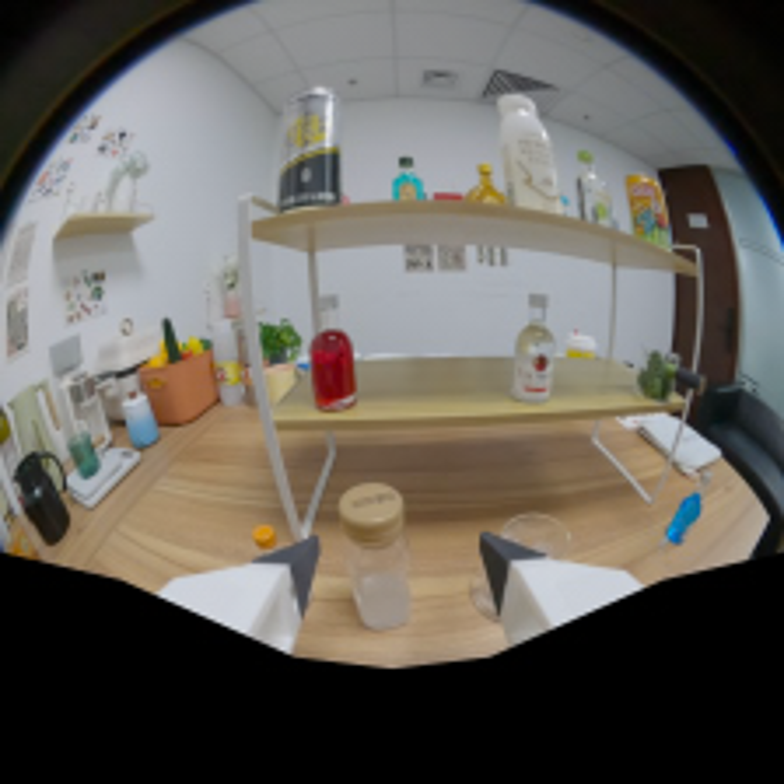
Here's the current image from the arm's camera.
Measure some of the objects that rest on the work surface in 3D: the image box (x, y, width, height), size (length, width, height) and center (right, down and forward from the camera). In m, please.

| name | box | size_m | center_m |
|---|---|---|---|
| glass jar with lid | [340, 483, 70, 147] | [0.040, 0.034, 0.147] | [-0.008, 0.135, 0.192] |

